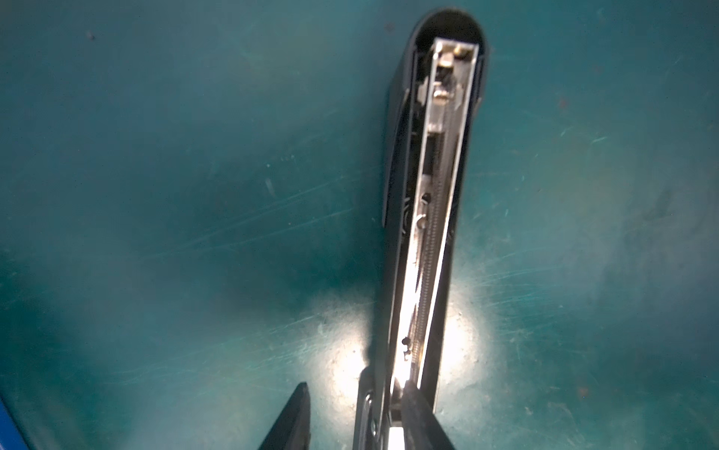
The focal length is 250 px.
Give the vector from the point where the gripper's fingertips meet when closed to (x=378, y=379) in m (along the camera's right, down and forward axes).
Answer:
(0.011, 0.010, 0.025)

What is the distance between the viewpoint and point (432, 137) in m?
0.09

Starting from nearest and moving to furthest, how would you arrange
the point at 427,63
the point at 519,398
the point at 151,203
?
the point at 427,63 < the point at 151,203 < the point at 519,398

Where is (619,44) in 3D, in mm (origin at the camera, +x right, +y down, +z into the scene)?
(112, -78, 107)

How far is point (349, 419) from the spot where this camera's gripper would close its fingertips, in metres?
0.06

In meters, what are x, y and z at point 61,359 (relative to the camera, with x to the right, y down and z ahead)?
(-0.145, 0.054, 0.123)

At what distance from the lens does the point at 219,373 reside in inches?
5.03

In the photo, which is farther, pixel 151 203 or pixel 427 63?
pixel 151 203

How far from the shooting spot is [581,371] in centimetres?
13.7

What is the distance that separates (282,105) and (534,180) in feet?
0.39

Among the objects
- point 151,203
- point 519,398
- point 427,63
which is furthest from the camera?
point 519,398

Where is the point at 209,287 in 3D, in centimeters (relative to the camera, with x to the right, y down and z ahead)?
(-6.9, 2.1, 11.9)

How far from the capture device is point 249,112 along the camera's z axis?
106 millimetres

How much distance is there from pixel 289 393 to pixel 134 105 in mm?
141

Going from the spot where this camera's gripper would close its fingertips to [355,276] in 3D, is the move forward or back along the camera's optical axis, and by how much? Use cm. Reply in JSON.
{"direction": "forward", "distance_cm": 2.7}

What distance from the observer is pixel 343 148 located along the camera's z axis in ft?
0.36

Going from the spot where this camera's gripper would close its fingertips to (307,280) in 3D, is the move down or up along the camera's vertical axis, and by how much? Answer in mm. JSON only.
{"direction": "up", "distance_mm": 33}

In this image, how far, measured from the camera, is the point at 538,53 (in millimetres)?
106

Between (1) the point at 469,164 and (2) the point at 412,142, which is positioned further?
(1) the point at 469,164

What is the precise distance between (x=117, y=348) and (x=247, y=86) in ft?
0.43

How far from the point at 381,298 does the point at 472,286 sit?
0.150 feet

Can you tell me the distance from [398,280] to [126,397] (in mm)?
150

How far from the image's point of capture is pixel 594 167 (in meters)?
0.12

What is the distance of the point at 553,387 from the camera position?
13.9 cm

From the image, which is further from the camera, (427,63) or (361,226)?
(361,226)

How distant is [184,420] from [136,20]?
172mm

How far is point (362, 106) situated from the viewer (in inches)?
4.22
